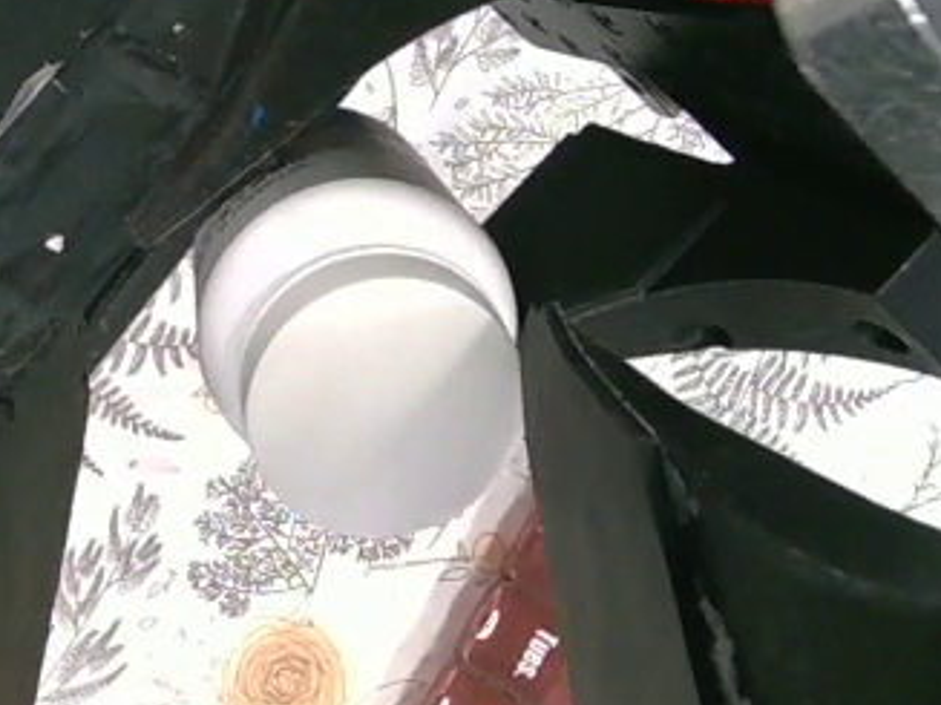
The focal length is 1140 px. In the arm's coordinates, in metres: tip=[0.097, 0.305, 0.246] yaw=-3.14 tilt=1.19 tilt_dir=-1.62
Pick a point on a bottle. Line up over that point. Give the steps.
Bottle: pixel (355, 294)
Where the gripper would land: (304, 344)
Offset right in the image ≈ 0.006 m
Offset up in the image ≈ 0.006 m
Image right, in the arm's axes = (cos(yaw), sin(yaw)) = (cos(-3.14), sin(-3.14)) = (-1.000, -0.002)
Image up, in the arm's axes = (-sin(yaw), cos(yaw)) = (0.002, -1.000)
Move = offset right × image right + offset up × image up = 0.006 × (-1.000, -0.002) + 0.006 × (0.002, -1.000) = (-0.006, -0.006) m
Target = tip + move = (0.097, 0.305) + (-0.006, -0.006) = (0.091, 0.299) m
Length of the move = √((-0.006)² + (-0.006)²) = 0.008 m
Already lined up (within 0.02 m)? 0.008 < 0.02, so yes
